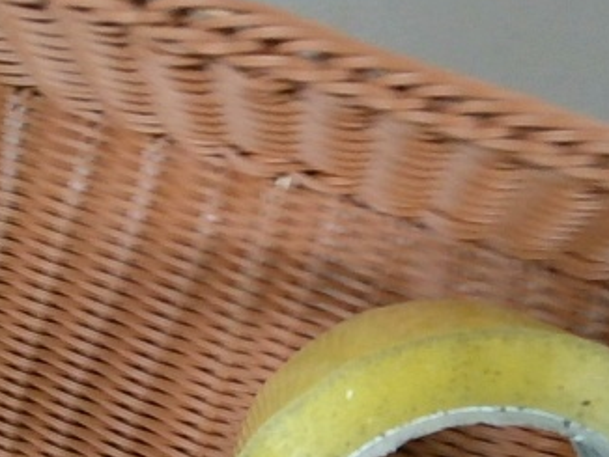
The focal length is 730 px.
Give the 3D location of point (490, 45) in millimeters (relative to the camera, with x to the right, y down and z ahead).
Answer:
(60, -58, 243)

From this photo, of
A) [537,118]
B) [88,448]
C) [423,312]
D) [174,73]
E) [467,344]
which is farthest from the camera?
[88,448]

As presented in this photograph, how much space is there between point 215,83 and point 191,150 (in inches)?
1.84

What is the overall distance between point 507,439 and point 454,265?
6.3 cm

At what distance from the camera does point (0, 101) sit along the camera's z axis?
9.92 inches

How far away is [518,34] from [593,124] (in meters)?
0.071

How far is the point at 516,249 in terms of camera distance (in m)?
0.235

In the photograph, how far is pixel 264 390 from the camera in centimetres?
16.9

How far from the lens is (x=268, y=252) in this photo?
9.75 inches

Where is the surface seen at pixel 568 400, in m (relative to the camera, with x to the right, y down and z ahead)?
(0.046, 0.030, 0.124)

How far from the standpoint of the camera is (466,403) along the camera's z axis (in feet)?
0.411

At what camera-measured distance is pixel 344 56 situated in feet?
0.612

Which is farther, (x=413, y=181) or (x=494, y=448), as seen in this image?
(x=494, y=448)

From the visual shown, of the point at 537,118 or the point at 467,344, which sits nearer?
the point at 467,344

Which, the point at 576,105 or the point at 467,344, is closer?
the point at 467,344

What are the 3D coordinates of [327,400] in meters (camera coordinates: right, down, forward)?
(0.004, 0.031, 0.127)

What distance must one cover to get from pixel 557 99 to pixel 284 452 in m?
0.165

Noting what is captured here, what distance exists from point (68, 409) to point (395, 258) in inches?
5.10

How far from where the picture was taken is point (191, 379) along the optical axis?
0.825 feet

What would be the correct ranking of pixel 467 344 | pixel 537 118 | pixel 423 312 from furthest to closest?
pixel 537 118
pixel 423 312
pixel 467 344

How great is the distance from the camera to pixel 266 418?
0.440ft

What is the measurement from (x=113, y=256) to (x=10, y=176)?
0.045m

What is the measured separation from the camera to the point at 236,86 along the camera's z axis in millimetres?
203
